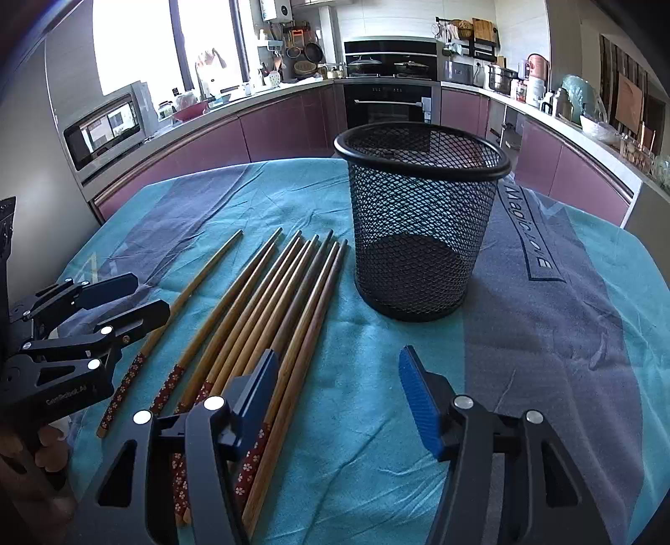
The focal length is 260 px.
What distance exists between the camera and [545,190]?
671 mm

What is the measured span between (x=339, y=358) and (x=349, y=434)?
0.144 ft

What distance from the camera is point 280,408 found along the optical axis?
0.120 meters

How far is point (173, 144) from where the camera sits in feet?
1.985

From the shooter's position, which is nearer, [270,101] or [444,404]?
[444,404]

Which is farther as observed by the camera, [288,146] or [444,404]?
[288,146]

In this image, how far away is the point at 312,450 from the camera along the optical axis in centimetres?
10.8

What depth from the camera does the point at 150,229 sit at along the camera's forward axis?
0.273m

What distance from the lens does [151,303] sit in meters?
0.131

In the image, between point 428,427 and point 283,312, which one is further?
point 283,312

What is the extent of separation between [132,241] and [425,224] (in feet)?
1.161

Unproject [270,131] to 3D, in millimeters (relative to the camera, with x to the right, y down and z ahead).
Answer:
(-346, -829, 1125)

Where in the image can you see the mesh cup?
(421,218)

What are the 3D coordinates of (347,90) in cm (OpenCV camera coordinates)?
(9.2, -171.6, 172.7)

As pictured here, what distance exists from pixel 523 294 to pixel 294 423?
0.174 meters

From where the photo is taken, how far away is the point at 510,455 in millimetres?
56

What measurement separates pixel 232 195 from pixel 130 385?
24.4 cm

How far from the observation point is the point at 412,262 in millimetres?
123
